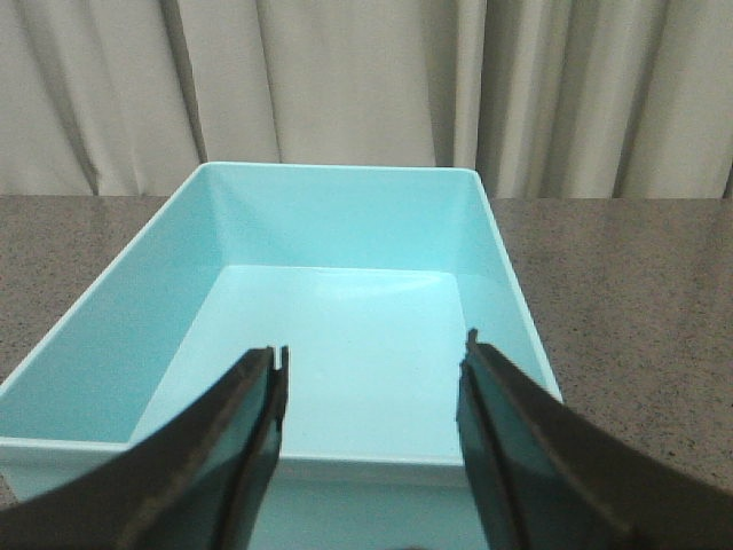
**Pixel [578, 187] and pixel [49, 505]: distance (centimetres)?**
They're about 72.0 centimetres apart.

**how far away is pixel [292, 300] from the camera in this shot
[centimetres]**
About 48.4 centimetres from the camera.

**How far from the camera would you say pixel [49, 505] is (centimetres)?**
That's 6.4 centimetres.

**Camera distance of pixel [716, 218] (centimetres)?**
Its depth is about 63.4 centimetres.

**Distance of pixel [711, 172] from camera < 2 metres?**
yep

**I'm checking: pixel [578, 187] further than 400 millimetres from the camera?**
yep

